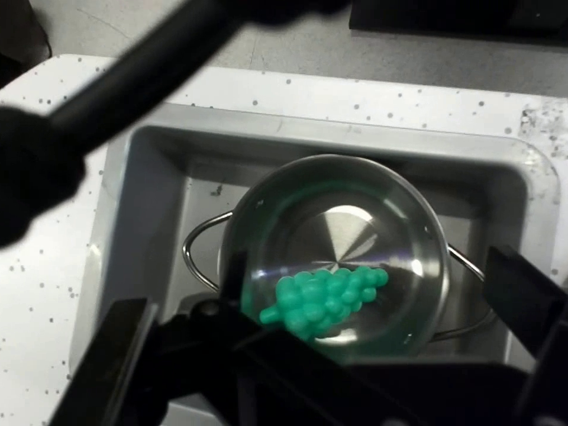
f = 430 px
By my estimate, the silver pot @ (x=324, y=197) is 287 millimeters from the camera.
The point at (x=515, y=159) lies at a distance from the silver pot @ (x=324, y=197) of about 116 millimeters.
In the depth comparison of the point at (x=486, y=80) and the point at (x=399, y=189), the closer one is the point at (x=399, y=189).
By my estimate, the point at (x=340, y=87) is 239 millimeters from the camera.
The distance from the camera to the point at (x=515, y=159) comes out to 215 millimeters.
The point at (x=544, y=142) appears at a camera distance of 216 millimeters.
